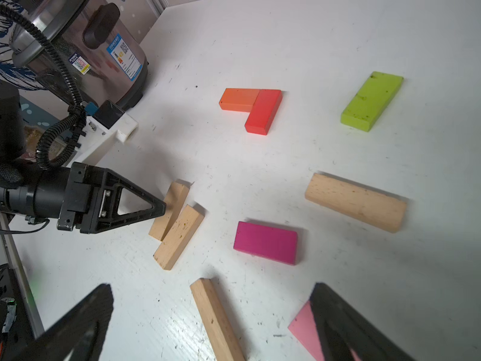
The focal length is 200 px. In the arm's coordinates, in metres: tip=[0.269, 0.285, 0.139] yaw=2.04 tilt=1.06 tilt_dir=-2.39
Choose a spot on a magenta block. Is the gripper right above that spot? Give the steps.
Magenta block: at (265, 242)
Where the gripper would land: (271, 301)
Offset right in the picture: about 0.004 m
Offset up in the picture: about 0.048 m
Picture right, in the arm's axes = (cos(yaw), sin(yaw)) = (cos(2.04), sin(2.04)) = (-0.452, 0.892)
Picture up, in the arm's axes = (-sin(yaw), cos(yaw)) = (-0.892, -0.452)
Move = offset right * picture right + offset up * picture up = 0.004 * (-0.452, 0.892) + 0.048 * (-0.892, -0.452) = (-0.045, -0.018) m
New position = tip + move = (0.269, 0.285) + (-0.045, -0.018) = (0.224, 0.267) m
Distance to move = sqrt((-0.045)^2 + (-0.018)^2) = 0.048 m
Lined up (within 0.02 m)? 0.048 >= 0.02, so no
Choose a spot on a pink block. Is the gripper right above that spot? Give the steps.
Pink block: at (304, 328)
Where the gripper would land: (271, 301)
Offset right in the picture: about 0.027 m
Offset up in the picture: about -0.018 m
Picture right, in the arm's axes = (cos(yaw), sin(yaw)) = (cos(2.04), sin(2.04)) = (-0.452, 0.892)
Picture up, in the arm's axes = (-sin(yaw), cos(yaw)) = (-0.892, -0.452)
Move = offset right * picture right + offset up * picture up = 0.027 * (-0.452, 0.892) + (-0.018) * (-0.892, -0.452) = (0.004, 0.032) m
New position = tip + move = (0.269, 0.285) + (0.004, 0.032) = (0.273, 0.317) m
Distance to move = sqrt(0.004^2 + 0.032^2) = 0.032 m
Lined up (within 0.02 m)? 0.032 >= 0.02, so no
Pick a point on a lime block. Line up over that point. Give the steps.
Lime block: at (371, 100)
Where the gripper would land: (271, 301)
Offset right in the picture: about 0.133 m
Offset up in the picture: about 0.172 m
Picture right, in the arm's axes = (cos(yaw), sin(yaw)) = (cos(2.04), sin(2.04)) = (-0.452, 0.892)
Picture up, in the arm's axes = (-sin(yaw), cos(yaw)) = (-0.892, -0.452)
Move = offset right * picture right + offset up * picture up = 0.133 * (-0.452, 0.892) + 0.172 * (-0.892, -0.452) = (-0.214, 0.041) m
New position = tip + move = (0.269, 0.285) + (-0.214, 0.041) = (0.055, 0.326) m
Distance to move = sqrt((-0.214)^2 + 0.041^2) = 0.218 m
Lined up before moving (within 0.02 m)? 0.218 >= 0.02, so no
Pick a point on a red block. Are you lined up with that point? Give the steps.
Red block: at (264, 110)
Where the gripper would land: (271, 301)
Offset right in the picture: about 0.024 m (as if seen from straight overhead; perspective puts the point's pixel left of the landing spot)
Offset up in the picture: about 0.206 m
Picture right, in the arm's axes = (cos(yaw), sin(yaw)) = (cos(2.04), sin(2.04)) = (-0.452, 0.892)
Picture up, in the arm's axes = (-sin(yaw), cos(yaw)) = (-0.892, -0.452)
Move = offset right * picture right + offset up * picture up = 0.024 * (-0.452, 0.892) + 0.206 * (-0.892, -0.452) = (-0.195, -0.072) m
New position = tip + move = (0.269, 0.285) + (-0.195, -0.072) = (0.074, 0.213) m
Distance to move = sqrt((-0.195)^2 + (-0.072)^2) = 0.208 m
Lined up (within 0.02 m)? 0.208 >= 0.02, so no
